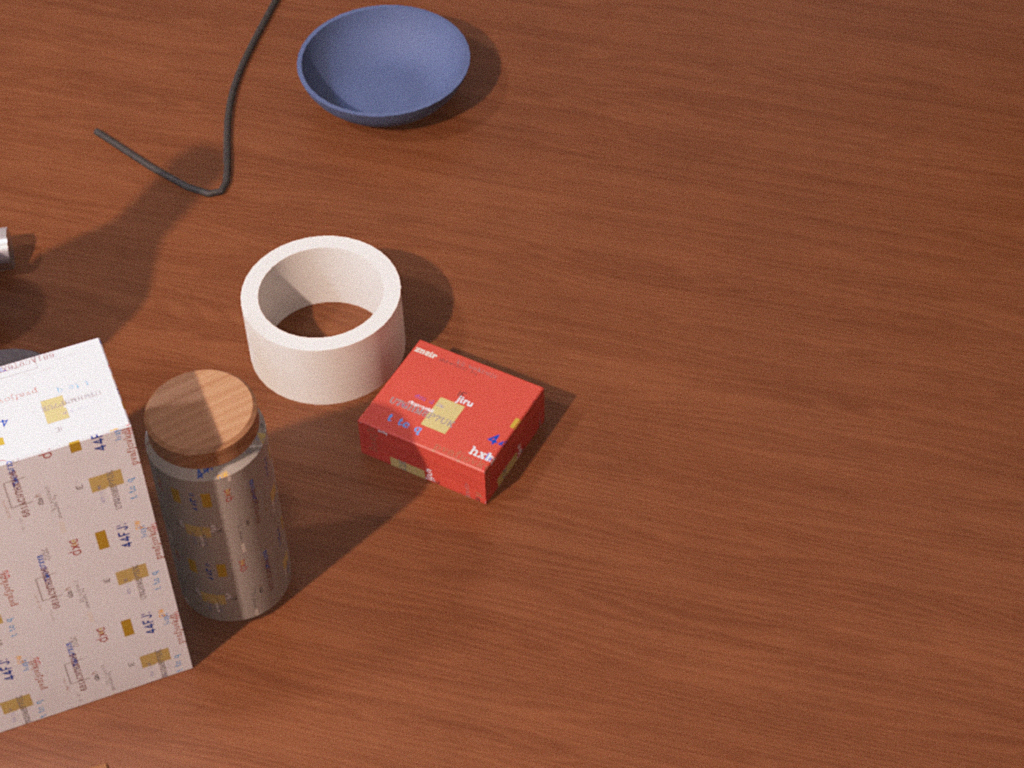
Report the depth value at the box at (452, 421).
118.3 cm
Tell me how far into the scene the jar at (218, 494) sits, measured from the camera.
104.2 cm
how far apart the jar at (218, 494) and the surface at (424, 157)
40.6 cm
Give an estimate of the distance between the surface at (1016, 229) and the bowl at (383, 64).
44.9 cm
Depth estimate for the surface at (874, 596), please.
113.1 cm
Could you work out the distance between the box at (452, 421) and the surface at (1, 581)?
29.1 cm
